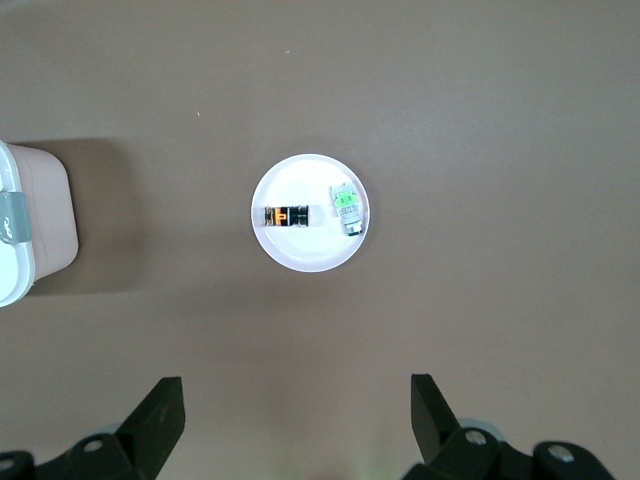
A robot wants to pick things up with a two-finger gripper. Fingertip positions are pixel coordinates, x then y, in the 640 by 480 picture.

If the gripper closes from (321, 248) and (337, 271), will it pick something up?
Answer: Yes

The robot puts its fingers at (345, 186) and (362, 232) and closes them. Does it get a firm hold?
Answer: No

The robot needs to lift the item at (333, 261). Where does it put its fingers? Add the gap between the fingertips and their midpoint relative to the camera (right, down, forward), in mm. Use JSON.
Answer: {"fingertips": [[328, 204], [374, 223]], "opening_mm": 78, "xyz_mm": [46, -44, 610]}

